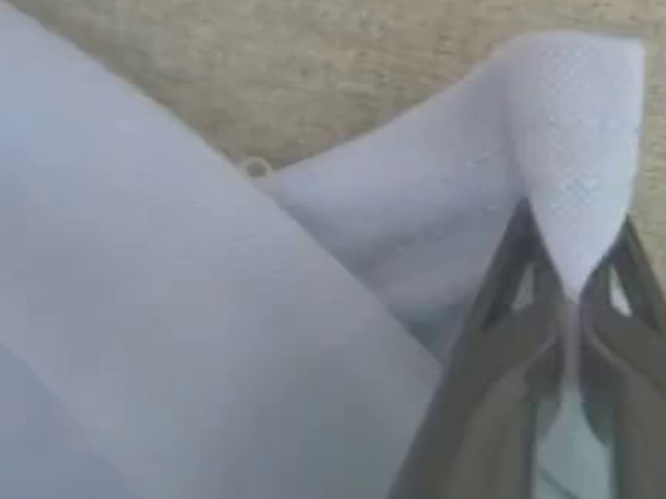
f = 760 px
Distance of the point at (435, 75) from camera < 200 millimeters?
Yep
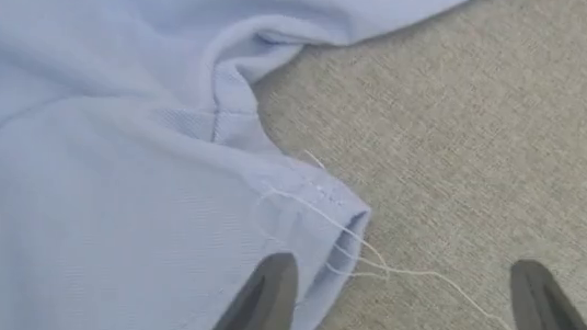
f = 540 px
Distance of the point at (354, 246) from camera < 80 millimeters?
Nope
